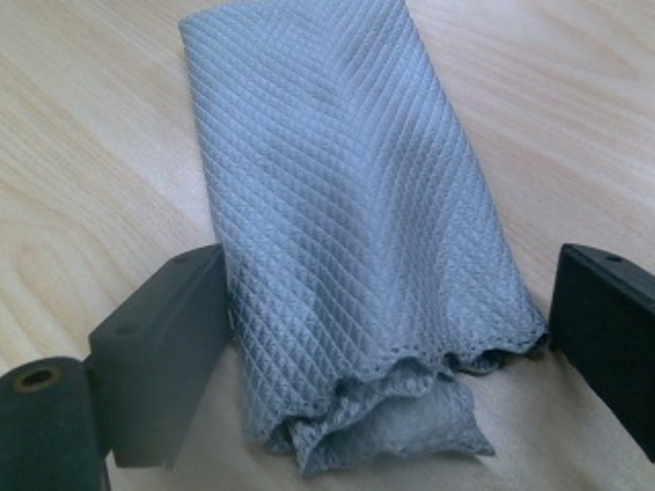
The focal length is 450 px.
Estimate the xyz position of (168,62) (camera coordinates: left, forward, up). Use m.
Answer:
(0.054, 0.154, 0.062)

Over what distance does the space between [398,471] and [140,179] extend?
10.2cm

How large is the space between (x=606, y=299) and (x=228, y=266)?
70 mm

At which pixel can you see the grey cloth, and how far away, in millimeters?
(357, 205), 95 millimeters

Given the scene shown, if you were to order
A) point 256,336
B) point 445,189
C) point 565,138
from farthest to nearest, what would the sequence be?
point 565,138 > point 445,189 > point 256,336

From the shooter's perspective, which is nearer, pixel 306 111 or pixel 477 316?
pixel 477 316

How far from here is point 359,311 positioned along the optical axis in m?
0.084

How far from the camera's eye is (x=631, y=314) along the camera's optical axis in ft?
0.214

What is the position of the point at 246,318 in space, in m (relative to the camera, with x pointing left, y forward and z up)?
(0.015, 0.087, -0.014)

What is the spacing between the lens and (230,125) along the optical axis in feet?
0.399

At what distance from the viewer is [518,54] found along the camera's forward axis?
0.484 ft

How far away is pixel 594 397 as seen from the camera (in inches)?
3.67

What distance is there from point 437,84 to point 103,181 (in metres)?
0.100

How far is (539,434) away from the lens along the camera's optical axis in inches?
3.57

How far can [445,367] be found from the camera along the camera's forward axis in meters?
0.089

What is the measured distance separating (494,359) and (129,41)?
6.22 inches

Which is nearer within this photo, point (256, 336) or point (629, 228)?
point (256, 336)

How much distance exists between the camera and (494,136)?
13.1cm
